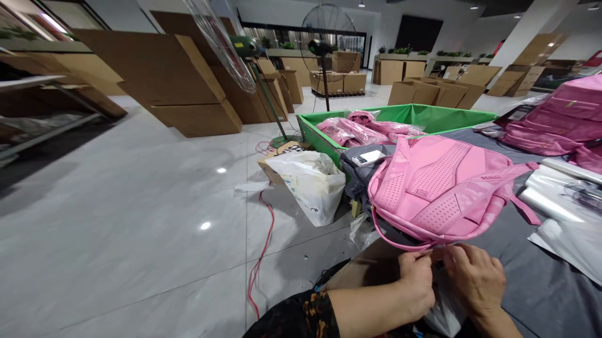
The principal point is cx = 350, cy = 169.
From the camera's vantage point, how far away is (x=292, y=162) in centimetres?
78.9

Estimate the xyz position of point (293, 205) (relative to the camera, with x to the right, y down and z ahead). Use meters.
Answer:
(-0.471, 0.398, 1.228)

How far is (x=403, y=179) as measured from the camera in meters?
0.40

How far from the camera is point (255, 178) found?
4.853 feet

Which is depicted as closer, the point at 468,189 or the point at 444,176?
the point at 468,189

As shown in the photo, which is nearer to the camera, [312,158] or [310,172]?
[310,172]

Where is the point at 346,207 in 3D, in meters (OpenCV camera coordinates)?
(-0.029, 0.401, 1.195)

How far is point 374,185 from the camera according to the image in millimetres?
416

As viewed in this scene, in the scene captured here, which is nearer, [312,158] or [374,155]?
[374,155]

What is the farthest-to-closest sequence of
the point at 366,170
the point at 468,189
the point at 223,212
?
the point at 223,212, the point at 366,170, the point at 468,189

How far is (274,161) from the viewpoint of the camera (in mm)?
823

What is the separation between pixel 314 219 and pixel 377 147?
765 millimetres

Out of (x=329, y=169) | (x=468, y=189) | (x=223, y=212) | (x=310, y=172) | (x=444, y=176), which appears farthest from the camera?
(x=223, y=212)

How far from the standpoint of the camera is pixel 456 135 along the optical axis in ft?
2.98

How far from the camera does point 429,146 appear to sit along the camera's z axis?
1.802 ft

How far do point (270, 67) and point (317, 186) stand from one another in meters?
4.70

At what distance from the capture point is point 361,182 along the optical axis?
0.58 meters

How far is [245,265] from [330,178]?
90.8cm

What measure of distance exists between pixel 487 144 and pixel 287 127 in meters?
2.09

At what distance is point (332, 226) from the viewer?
3.529 ft

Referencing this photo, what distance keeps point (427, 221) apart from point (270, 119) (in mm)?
2982

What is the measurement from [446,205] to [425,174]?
0.16 meters

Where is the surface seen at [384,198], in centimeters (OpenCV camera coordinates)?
(8.2, 9.3, 35.9)
